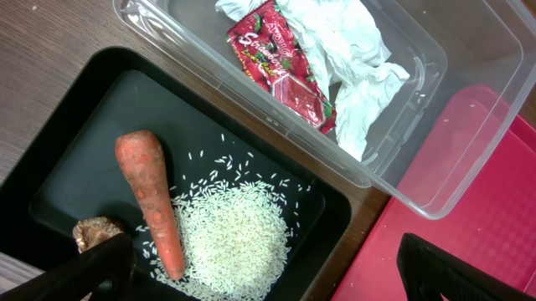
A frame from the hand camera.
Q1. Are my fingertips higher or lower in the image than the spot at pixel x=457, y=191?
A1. lower

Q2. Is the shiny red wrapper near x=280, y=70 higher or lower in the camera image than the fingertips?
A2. higher

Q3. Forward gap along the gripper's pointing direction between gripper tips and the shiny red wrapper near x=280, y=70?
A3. 198 mm

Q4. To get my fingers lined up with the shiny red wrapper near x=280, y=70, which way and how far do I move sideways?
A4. 12 mm to the right

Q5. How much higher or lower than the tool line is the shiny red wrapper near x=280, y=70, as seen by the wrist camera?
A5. 27 mm up

